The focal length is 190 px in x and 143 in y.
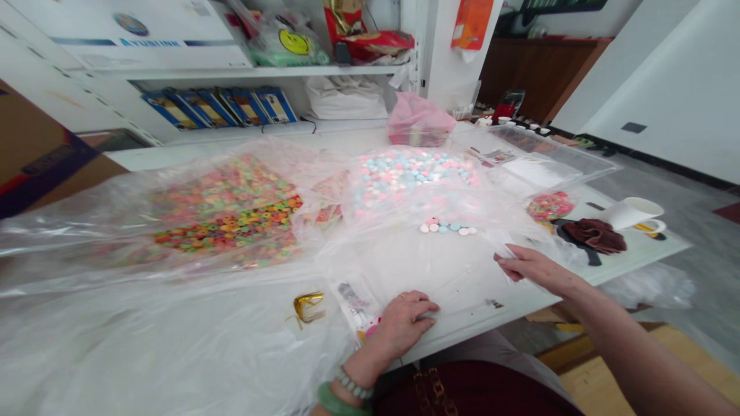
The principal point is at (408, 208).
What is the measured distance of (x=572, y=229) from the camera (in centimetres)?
48.4

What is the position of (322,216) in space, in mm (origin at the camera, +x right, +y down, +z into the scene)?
(-221, 29, 477)

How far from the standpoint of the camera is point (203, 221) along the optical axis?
1.375 ft

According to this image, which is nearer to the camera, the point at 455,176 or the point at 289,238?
the point at 289,238

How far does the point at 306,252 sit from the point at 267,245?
10.1cm

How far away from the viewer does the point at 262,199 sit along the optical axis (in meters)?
0.460

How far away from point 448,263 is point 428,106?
2.910ft

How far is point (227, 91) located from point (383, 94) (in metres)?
0.723

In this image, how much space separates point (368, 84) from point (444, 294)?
48.49 inches

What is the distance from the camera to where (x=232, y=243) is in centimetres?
41.4

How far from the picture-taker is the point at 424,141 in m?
0.797

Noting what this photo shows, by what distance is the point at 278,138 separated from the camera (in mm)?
435

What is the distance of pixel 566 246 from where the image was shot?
384mm

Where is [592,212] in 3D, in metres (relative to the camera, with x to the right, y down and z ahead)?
(0.559, 0.019, 0.566)

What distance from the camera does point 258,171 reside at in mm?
478

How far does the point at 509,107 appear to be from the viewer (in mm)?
1253

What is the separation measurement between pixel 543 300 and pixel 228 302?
1.937ft

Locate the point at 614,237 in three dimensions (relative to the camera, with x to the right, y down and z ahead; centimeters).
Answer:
(48.9, 9.3, 44.2)

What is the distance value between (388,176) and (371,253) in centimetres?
28.4
